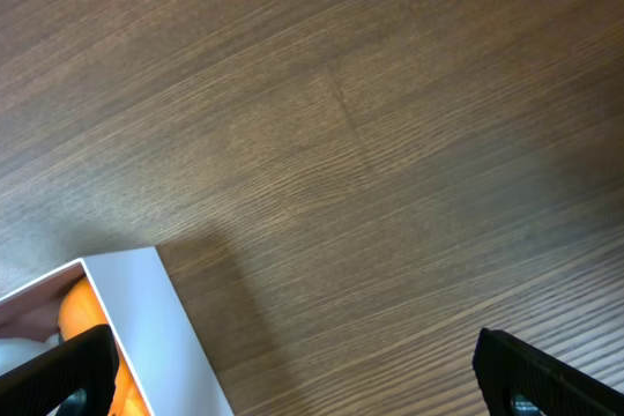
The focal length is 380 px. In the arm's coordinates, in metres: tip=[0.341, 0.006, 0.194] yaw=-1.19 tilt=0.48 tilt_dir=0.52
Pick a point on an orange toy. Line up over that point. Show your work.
Orange toy: pixel (81, 312)
Going straight down, the gripper lands at: (325, 262)
Error right in the image ≈ -0.164 m
Error up in the image ≈ -0.030 m
Image right, in the arm's axes = (cos(yaw), sin(yaw)) = (cos(-1.19), sin(-1.19)) = (0.372, -0.928)
Image up, in the arm's axes = (-sin(yaw), cos(yaw)) = (0.928, 0.372)
Move = error right × image right + error up × image up = -0.164 × (0.372, -0.928) + (-0.030) × (0.928, 0.372) = (-0.089, 0.141) m
Goal = tip + move = (0.341, 0.006) + (-0.089, 0.141) = (0.252, 0.147) m
Distance to move = √((-0.089)² + 0.141²) = 0.167 m
Already lined up (within 0.02 m)? 0.167 ≥ 0.02, so no
